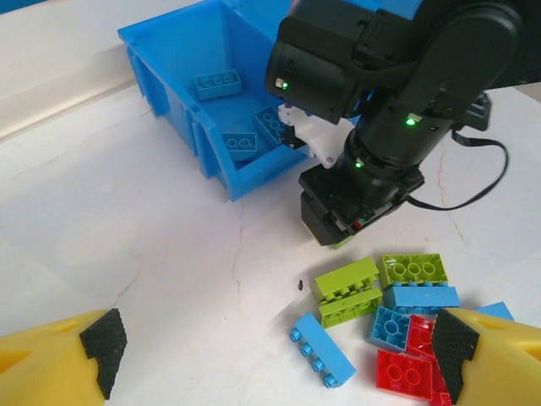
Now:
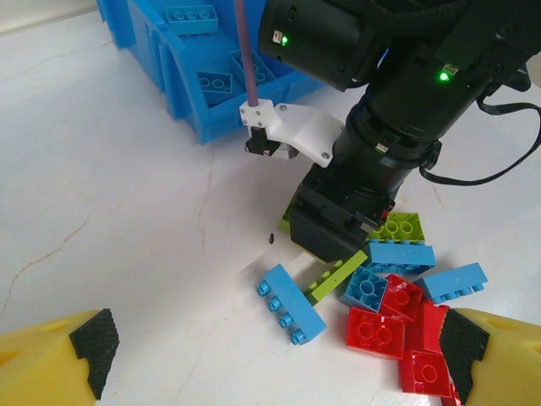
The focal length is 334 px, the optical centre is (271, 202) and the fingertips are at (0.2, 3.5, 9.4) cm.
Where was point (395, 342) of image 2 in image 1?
[424, 384]
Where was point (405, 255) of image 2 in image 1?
[428, 297]
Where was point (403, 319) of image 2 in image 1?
[430, 360]
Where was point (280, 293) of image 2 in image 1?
[310, 340]
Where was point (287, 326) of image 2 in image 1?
[319, 370]
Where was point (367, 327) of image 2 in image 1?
[395, 369]
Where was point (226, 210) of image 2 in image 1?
[257, 261]
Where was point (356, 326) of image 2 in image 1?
[384, 367]
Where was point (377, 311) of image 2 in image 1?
[404, 350]
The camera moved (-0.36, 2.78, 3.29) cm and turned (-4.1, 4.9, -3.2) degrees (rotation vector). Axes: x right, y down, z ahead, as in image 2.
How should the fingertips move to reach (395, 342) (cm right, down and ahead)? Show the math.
Match in image 1: (424, 384)
Lens distortion: small, but the shift is too small to rely on once the turn is undone
Depth by eye: about 27.4 cm
Right of the camera: about 10.3 cm
Down from the camera: about 11.7 cm
From the fingertips = (right, down, depth) - fingertips = (10.3, 11.7, 27.4) - (0.2, 3.5, 9.4) = (10.1, 8.2, 18.0) cm
Between the fingers? no
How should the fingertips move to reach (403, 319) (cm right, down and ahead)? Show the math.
Match in image 1: (430, 360)
Lens distortion: small, but the shift is too small to rely on once the turn is undone
Depth by eye: about 28.6 cm
Right of the camera: about 11.5 cm
Down from the camera: about 10.1 cm
From the fingertips = (right, down, depth) - fingertips = (11.5, 10.1, 28.6) - (0.2, 3.5, 9.4) = (11.3, 6.6, 19.2) cm
Between the fingers? no
